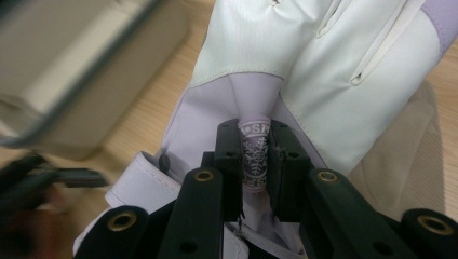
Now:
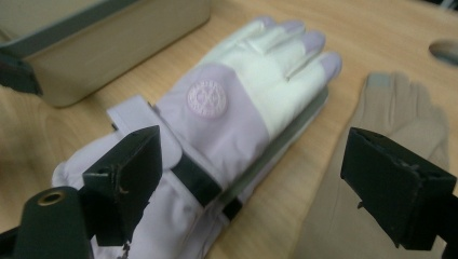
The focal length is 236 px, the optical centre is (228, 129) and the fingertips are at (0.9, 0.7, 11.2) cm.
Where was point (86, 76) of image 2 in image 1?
[97, 126]
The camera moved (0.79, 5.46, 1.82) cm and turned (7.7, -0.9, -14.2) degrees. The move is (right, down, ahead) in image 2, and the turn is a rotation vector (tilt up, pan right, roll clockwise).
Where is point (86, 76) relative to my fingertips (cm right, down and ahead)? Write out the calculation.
In image 1: (97, 126)
Lens distortion: small
With the camera's turn undone = (97, 126) rotated by (-7.7, 0.9, 14.2) degrees = (103, 126)
Parallax in y = 126 - 76 = 50 px
Pixels from centre = 126 - 129 = -3 px
Depth = (focal length · move down - pixels from centre · move ahead) / parallax = (236 · 5.46 - (-3) · 1.82) / 50 = (1288.56 - (-5.46)) / 50 = 1294.02 / 50 = 25.9 cm
Right of the camera ≈ -15.7 cm
Down from the camera ≈ -5.9 cm
From the fingertips = (right, down, depth) - fingertips = (-15.7, -5.9, 25.9) - (0.9, 0.7, 11.2) = (-16.6, -6.6, 14.7) cm
Between the fingers? no
